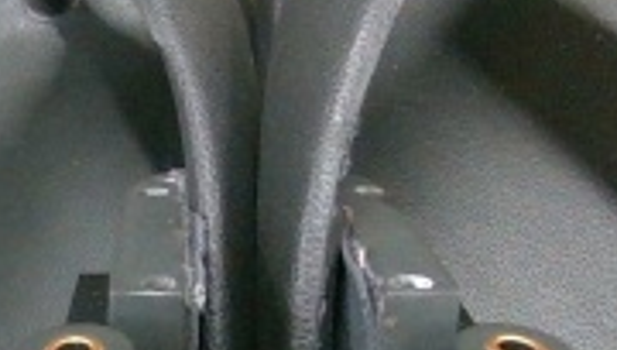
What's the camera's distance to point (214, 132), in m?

0.105 m.

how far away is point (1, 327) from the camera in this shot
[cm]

15.3 cm.

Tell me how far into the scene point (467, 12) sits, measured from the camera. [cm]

18.3 cm.

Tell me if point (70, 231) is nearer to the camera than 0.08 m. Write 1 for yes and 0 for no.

0

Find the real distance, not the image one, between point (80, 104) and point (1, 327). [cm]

5.4 cm.

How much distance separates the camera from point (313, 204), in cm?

9.2 cm.

